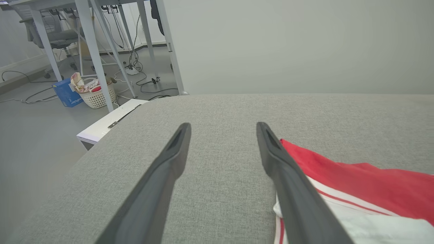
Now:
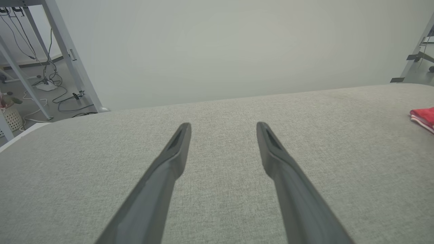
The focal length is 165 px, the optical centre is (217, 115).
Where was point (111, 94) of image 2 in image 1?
[192, 81]
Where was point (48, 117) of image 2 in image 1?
[134, 95]
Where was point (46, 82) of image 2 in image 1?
[131, 68]
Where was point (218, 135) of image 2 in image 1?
[299, 121]
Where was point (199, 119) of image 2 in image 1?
[279, 107]
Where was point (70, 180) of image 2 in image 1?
[190, 136]
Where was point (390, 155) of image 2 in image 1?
out of view
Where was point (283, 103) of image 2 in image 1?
[362, 102]
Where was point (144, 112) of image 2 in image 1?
[229, 97]
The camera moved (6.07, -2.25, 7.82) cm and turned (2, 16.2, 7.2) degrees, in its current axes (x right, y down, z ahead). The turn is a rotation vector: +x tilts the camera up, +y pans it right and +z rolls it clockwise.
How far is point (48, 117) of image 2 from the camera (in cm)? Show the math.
In image 1: (134, 95)
Lens distortion: too large to triangulate
Depth ≈ 102.9 cm
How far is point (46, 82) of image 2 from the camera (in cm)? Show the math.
In image 1: (131, 68)
Lens distortion: too large to triangulate
Depth ≈ 145.2 cm
